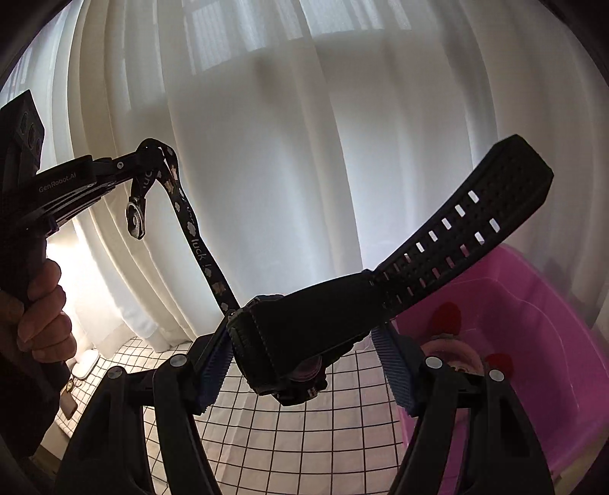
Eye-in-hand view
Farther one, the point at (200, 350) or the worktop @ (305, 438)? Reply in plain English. The worktop @ (305, 438) sits farther back.
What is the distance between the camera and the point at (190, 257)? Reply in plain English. It's about 43.4 cm away.
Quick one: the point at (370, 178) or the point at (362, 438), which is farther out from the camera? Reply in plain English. The farther one is the point at (370, 178).
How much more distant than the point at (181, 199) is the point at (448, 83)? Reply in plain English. Close to 6.3 cm.
